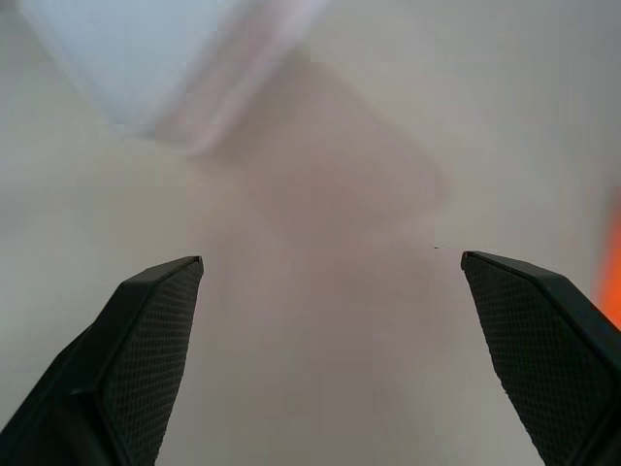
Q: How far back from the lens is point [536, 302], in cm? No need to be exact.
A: 7 centimeters
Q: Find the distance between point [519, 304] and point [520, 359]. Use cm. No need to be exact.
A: 1 centimeter
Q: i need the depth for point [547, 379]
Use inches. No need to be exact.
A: 3 inches
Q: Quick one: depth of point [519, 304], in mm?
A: 75 millimeters
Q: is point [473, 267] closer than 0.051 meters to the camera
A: no
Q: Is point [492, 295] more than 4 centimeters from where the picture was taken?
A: yes
